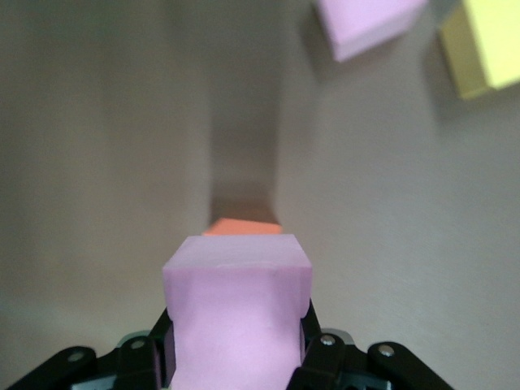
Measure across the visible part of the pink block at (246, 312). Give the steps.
Physical size: about 5.7 cm
Edge pixels: (168, 312), (305, 312)
Size in pixels = 305 - 168 = 137 px
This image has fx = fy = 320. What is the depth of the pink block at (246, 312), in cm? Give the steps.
Distance from the camera = focal length * physical size / size in pixels = 320 * 5.7 / 137 = 13.3 cm
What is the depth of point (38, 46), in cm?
35.7
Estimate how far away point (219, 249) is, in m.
0.155
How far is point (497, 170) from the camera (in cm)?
27.2
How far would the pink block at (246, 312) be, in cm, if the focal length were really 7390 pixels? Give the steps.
Distance from the camera = focal length * physical size / size in pixels = 7390 * 5.7 / 137 = 307.5 cm
